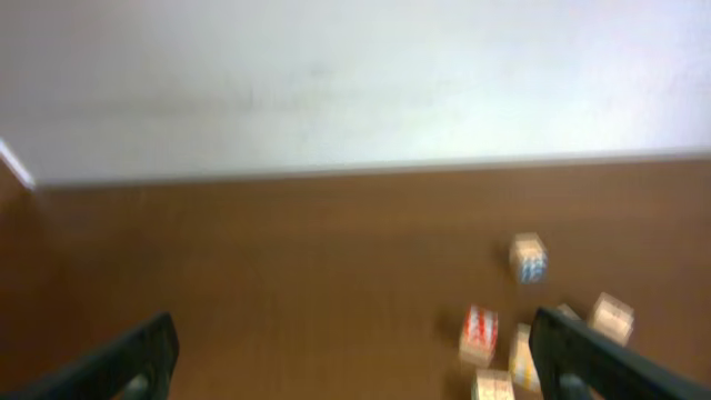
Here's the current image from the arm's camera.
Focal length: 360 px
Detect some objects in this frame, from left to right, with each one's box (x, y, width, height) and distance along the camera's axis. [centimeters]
1. red and white box: [460, 306, 38, 62]; 35.7 cm
2. beige block: [509, 233, 39, 50]; 44.0 cm
3. beige block: [589, 293, 44, 53]; 36.7 cm

